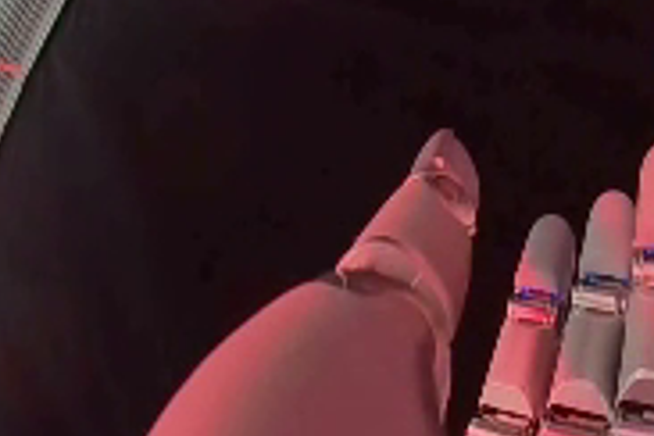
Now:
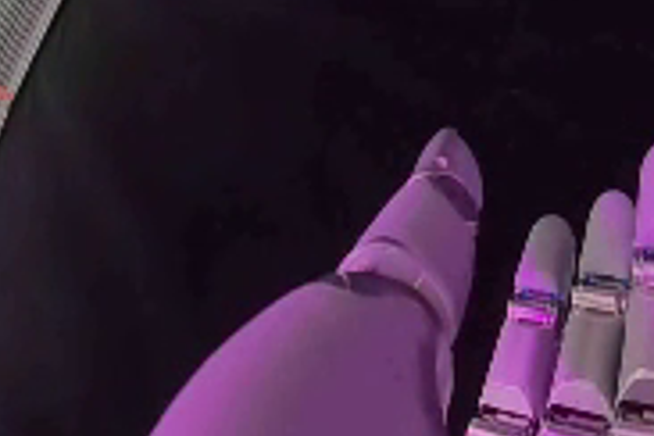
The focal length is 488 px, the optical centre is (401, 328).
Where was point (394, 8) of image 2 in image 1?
[407, 4]
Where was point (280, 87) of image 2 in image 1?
[292, 77]
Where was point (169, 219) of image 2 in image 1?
[180, 203]
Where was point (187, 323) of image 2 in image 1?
[196, 305]
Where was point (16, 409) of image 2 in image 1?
[22, 385]
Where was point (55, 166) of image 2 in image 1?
[66, 146]
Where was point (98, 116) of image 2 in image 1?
[110, 98]
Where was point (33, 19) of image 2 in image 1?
[46, 0]
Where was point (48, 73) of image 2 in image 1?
[59, 54]
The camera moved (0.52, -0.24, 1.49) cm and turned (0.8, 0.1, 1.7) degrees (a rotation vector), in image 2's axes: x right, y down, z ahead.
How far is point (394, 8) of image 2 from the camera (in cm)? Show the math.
In image 1: (407, 4)
Lens distortion: too large to triangulate
Depth: about 63.0 cm
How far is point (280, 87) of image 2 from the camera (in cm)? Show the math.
In image 1: (292, 77)
Lens distortion: too large to triangulate
Depth: about 66.5 cm
